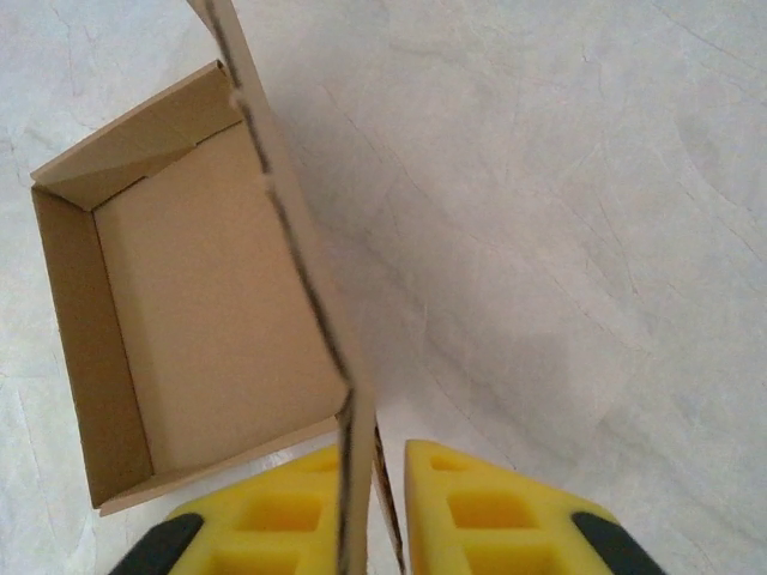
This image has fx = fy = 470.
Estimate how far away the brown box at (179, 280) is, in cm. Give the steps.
True size ≈ 13.5 cm
Endpoints: (60, 326), (285, 241)
Size in the image = √((285 − 60)² + (326 − 241)²) = 241 px
Depth = focal length × true size / size in the image = 470 × 13.5 / 241 = 26.3 cm
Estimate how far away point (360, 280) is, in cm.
25.7
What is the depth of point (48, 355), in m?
0.32
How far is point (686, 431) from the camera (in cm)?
20.2
